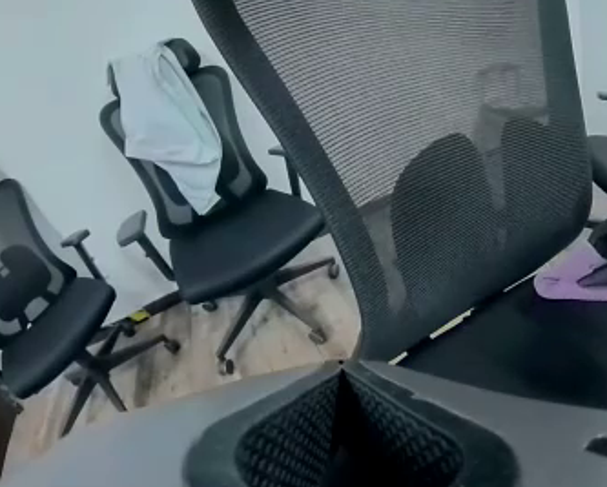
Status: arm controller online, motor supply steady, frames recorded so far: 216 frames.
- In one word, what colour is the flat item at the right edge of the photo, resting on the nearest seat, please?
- Purple
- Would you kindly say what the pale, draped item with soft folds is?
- It is a piece of cloth or a garment hung over the back of a chair.
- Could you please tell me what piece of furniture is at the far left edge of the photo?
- A black office chair
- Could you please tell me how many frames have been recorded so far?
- 216 frames
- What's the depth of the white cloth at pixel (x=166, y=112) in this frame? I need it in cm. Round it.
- ~90 centimeters
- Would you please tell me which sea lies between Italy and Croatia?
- The Adriatic Sea lies between Italy and Croatia.
